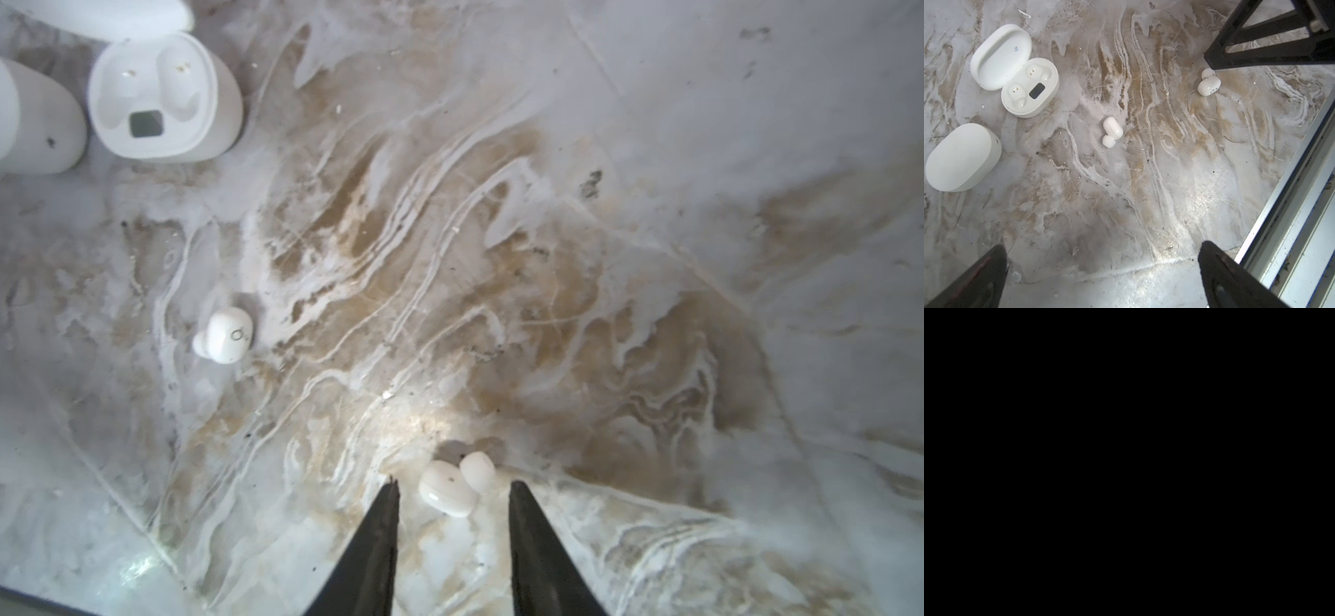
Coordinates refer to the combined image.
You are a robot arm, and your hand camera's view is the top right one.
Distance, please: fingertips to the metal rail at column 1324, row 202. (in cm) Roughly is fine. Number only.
22

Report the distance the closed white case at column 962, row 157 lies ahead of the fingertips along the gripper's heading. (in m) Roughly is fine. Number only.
0.08

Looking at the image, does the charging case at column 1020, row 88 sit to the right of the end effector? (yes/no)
no

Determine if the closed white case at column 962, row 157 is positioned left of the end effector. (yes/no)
yes

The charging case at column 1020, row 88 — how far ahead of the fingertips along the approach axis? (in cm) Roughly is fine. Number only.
13

